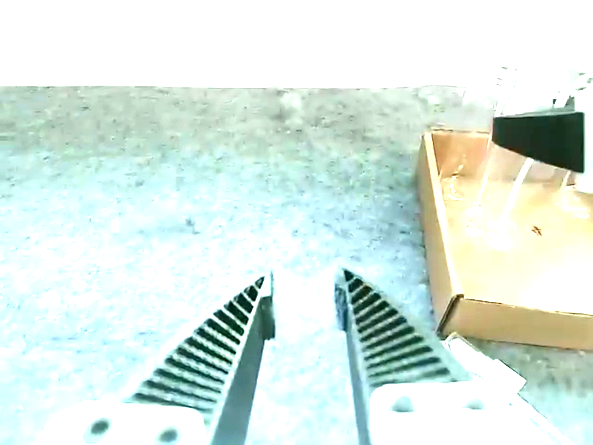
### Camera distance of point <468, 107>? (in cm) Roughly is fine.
Around 28cm.

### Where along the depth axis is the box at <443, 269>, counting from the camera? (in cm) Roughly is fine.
Depth: 24cm.

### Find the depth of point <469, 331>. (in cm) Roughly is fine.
Roughly 24cm.

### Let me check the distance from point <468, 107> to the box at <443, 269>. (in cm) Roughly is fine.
About 11cm apart.

